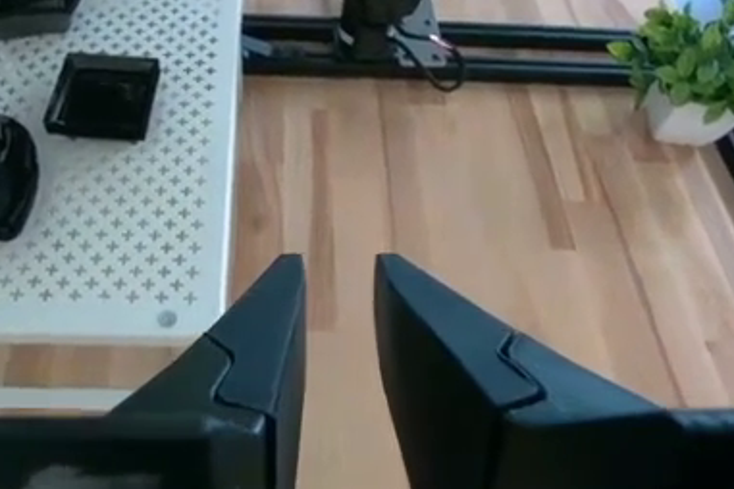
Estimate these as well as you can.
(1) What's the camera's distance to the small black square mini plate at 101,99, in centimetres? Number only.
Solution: 40.8
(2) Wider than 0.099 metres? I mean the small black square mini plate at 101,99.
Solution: No
